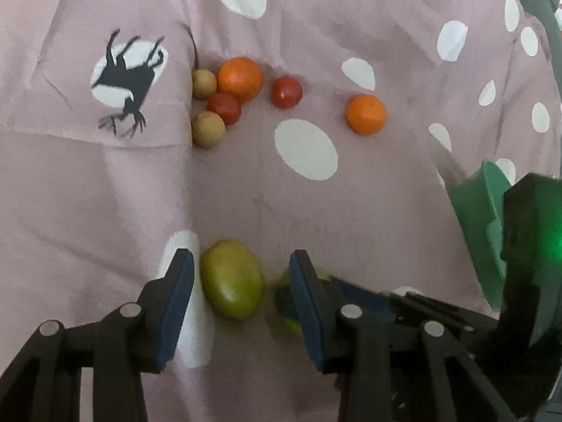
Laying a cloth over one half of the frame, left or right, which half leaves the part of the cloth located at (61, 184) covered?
Left.
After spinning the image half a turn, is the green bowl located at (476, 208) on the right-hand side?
No.
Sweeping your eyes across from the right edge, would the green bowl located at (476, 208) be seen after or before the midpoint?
Before.
